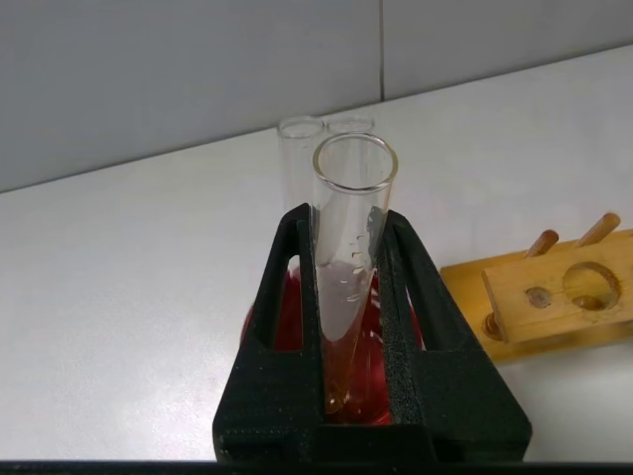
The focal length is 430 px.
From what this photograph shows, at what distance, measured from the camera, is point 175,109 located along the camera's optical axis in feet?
1.093

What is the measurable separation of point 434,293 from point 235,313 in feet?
0.743

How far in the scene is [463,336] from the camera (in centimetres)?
8.3

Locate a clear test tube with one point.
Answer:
[352, 197]

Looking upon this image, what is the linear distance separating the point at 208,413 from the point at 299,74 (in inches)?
9.80

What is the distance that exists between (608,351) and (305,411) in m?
0.256

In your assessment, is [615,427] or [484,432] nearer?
[484,432]

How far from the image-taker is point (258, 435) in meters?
0.067

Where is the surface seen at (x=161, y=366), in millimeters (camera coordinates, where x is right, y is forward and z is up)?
(-108, 293, -90)

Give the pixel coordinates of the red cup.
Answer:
(289,317)

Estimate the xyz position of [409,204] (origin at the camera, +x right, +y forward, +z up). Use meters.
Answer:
(0.068, 0.314, 0.024)

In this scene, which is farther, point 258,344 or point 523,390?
point 523,390

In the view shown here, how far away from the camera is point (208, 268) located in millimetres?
319

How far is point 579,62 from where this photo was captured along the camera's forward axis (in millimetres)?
344

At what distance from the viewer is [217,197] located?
0.345 metres

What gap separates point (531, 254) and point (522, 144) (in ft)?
0.421

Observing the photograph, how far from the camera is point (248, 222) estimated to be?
0.330 meters

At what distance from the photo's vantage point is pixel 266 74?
316mm

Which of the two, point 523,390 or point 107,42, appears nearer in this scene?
point 523,390
